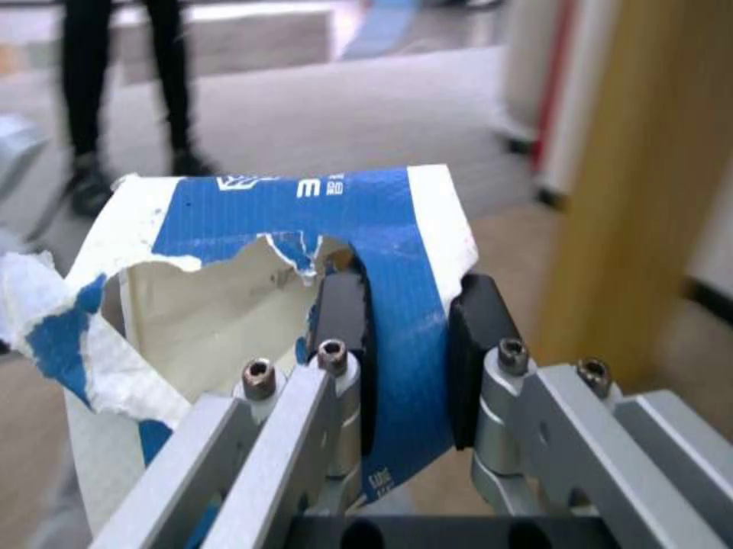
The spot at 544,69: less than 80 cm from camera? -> No.
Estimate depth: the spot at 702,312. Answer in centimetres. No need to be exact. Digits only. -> 85
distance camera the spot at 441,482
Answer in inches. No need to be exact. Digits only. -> 24
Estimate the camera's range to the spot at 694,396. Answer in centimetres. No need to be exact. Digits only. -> 70
